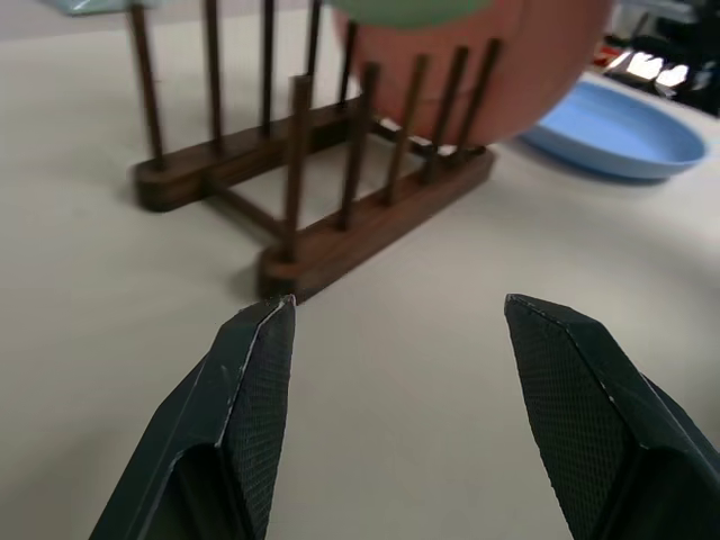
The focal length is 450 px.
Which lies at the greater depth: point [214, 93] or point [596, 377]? point [214, 93]
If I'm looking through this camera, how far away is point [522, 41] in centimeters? 24.0
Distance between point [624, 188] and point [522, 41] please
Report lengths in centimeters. 18.8
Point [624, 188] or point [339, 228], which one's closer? point [339, 228]
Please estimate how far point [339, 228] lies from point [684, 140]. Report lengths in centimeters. 37.4
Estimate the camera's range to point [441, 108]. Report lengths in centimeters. 25.0
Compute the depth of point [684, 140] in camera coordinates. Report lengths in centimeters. 40.4
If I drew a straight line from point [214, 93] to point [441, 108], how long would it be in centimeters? 12.4
